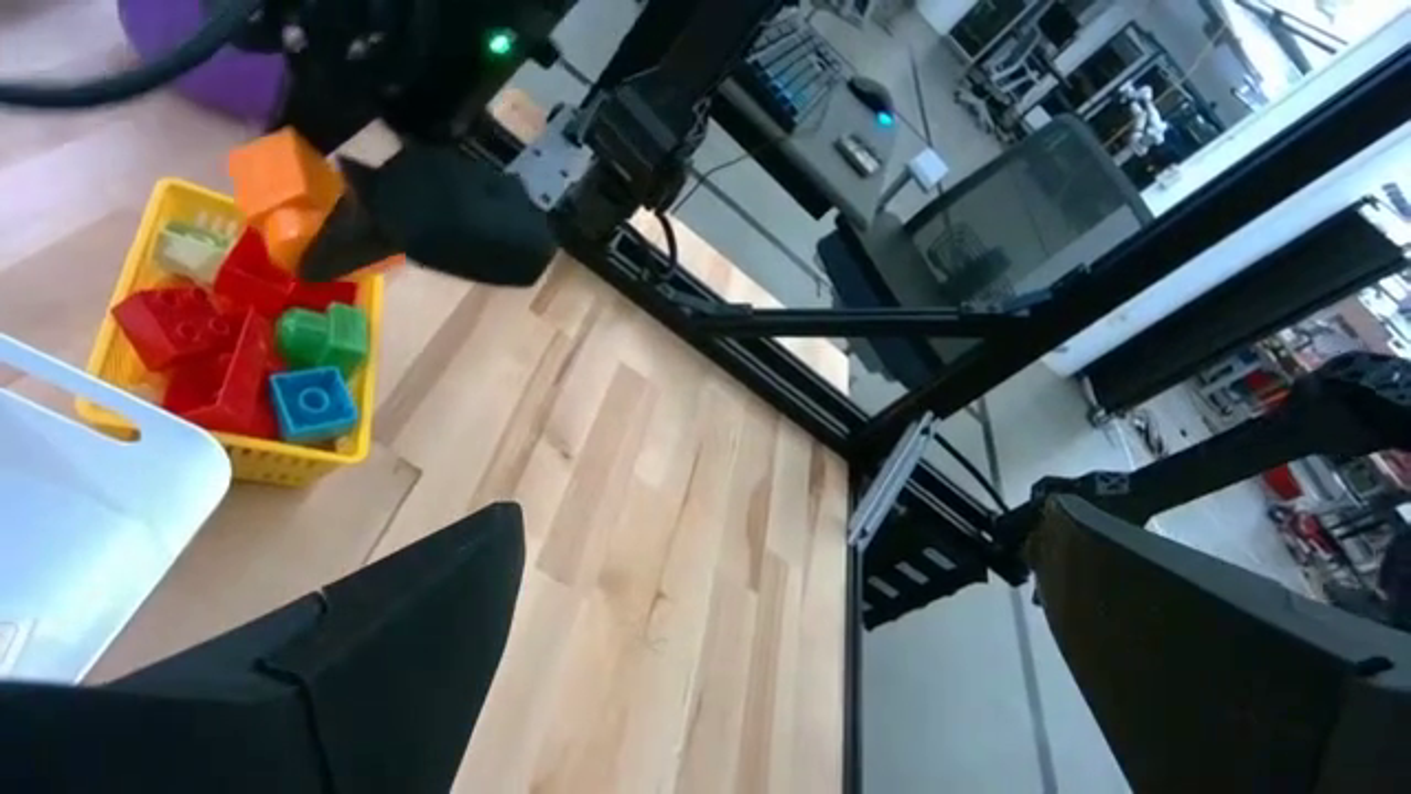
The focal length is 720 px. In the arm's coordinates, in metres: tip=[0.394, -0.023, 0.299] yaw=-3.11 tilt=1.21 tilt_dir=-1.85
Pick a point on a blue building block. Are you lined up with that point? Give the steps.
Blue building block: at (316, 409)
Where the gripper would land if lowered straight down: below the image
Gap right in the image ≈ -0.060 m
Gap up in the image ≈ 0.174 m
Image right, in the arm's axes = (cos(yaw), sin(yaw)) = (cos(-3.11), sin(-3.11)) = (-1.000, -0.032)
Image up, in the arm's axes = (-sin(yaw), cos(yaw)) = (0.032, -1.000)
Move = gap right * image right + gap up * image up = -0.060 * (-1.000, -0.032) + 0.174 * (0.032, -1.000) = (0.066, -0.172) m
Goal = tip + move = (0.394, -0.023) + (0.066, -0.172) = (0.460, -0.195) m
Length of the move = sqrt(0.066^2 + (-0.172)^2) = 0.184 m
Lined up (within 0.02 m)? 0.184 >= 0.02, so no
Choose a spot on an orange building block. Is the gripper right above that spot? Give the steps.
Orange building block: at (287, 177)
Where the gripper would land if lowered straight down: below the image
Gap right in the image ≈ -0.111 m
Gap up in the image ≈ 0.215 m
Image right, in the arm's axes = (cos(yaw), sin(yaw)) = (cos(-3.11), sin(-3.11)) = (-1.000, -0.032)
Image up, in the arm's axes = (-sin(yaw), cos(yaw)) = (0.032, -1.000)
Move = gap right * image right + gap up * image up = -0.111 * (-1.000, -0.032) + 0.215 * (0.032, -1.000) = (0.118, -0.211) m
Goal = tip + move = (0.394, -0.023) + (0.118, -0.211) = (0.512, -0.234) m
Length of the move = sqrt(0.118^2 + (-0.211)^2) = 0.242 m
Lined up (within 0.02 m)? 0.242 >= 0.02, so no
